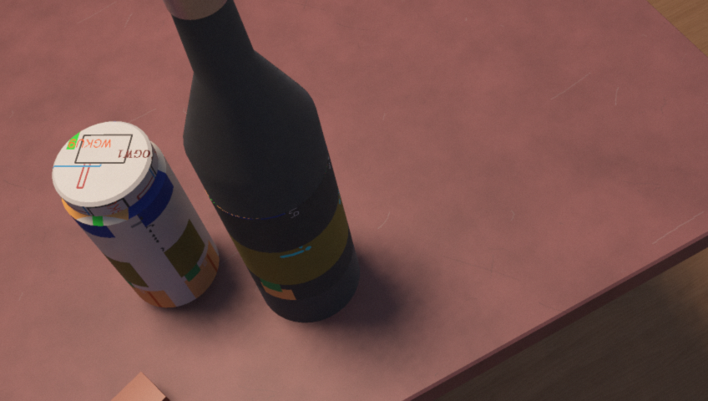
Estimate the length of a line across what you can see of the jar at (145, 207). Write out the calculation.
Physical size ≈ 6.6 cm
Edges: (98, 247), (178, 181)
Size in the image = √((178 − 98)² + (247 − 181)²) = 104 px
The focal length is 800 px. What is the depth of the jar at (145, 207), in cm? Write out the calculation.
Distance = focal length × physical size ÷ size in the image = 800 × 6.6 ÷ 104 = 50.8 cm
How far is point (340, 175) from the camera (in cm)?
64.1
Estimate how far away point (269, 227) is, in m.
0.459
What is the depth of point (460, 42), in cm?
69.8
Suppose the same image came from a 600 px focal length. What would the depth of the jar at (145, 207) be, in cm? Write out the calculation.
Distance = focal length × physical size ÷ size in the image = 600 × 6.6 ÷ 104 = 38.1 cm
